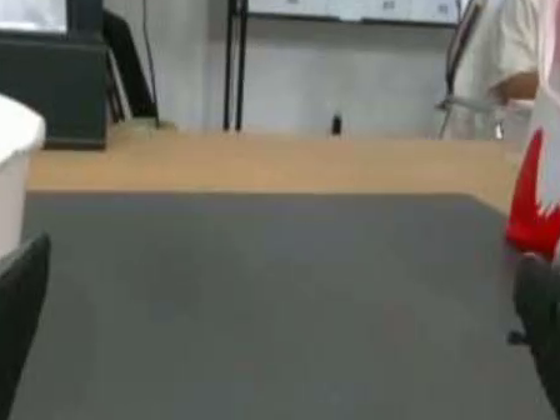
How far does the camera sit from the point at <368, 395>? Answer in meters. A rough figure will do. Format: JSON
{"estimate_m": 0.3}
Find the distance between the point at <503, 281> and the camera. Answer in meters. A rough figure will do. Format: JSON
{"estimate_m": 0.5}
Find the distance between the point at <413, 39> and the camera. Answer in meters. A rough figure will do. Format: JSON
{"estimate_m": 3.4}
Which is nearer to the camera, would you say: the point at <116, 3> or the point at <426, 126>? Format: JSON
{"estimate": "point at <116, 3>"}
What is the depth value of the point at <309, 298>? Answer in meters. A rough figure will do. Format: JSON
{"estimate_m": 0.4}
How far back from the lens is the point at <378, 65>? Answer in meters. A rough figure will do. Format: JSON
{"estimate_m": 3.4}
